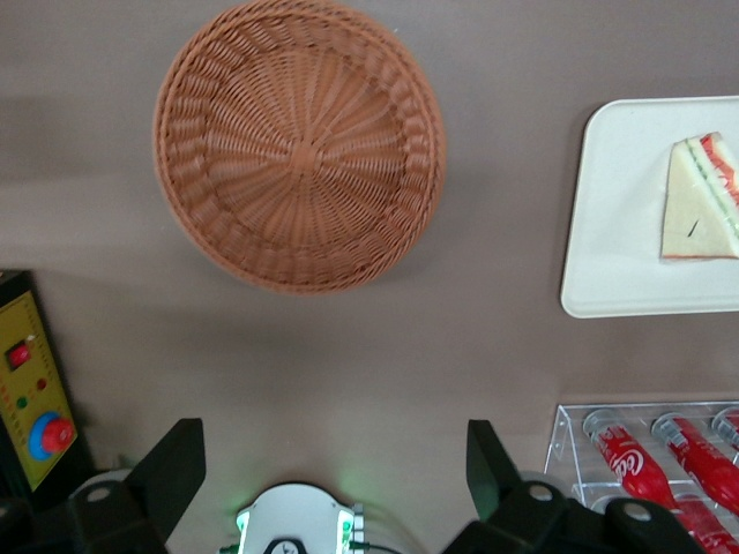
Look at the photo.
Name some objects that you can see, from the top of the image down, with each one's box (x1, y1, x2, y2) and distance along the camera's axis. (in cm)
1. round wicker basket: [154, 0, 446, 294], 48.5 cm
2. white rectangular tray: [561, 96, 739, 317], 56.5 cm
3. yellow black control box: [0, 271, 92, 509], 56.1 cm
4. clear plastic bin: [545, 400, 739, 538], 69.2 cm
5. red soda bottle: [583, 409, 678, 510], 55.1 cm
6. red soda bottle: [651, 413, 739, 515], 56.1 cm
7. red soda bottle: [677, 493, 739, 554], 59.7 cm

